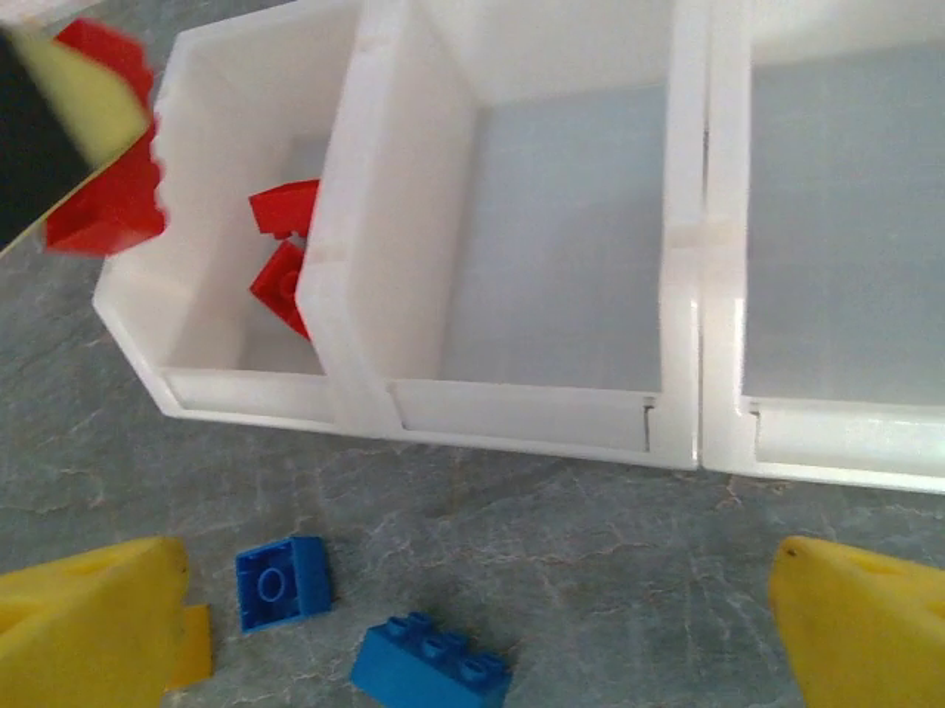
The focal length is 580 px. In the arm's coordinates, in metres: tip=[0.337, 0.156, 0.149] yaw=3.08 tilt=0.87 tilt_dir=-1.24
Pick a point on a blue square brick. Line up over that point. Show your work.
Blue square brick: pixel (284, 586)
Where the gripper would land: (628, 554)
Offset right in the image ≈ -0.135 m
Offset up in the image ≈ -0.012 m
Image right, in the arm's axes = (cos(yaw), sin(yaw)) = (cos(3.08), sin(3.08)) = (-0.998, 0.062)
Image up, in the arm's axes = (-sin(yaw), cos(yaw)) = (-0.062, -0.998)
Move = offset right × image right + offset up × image up = -0.135 × (-0.998, 0.062) + (-0.012) × (-0.062, -0.998) = (0.135, 0.004) m
New position = tip + move = (0.337, 0.156) + (0.135, 0.004) = (0.472, 0.160) m
Distance to move = √(0.135² + 0.004²) = 0.135 m
Lined up before the move (within 0.02 m)? 0.135 ≥ 0.02, so no
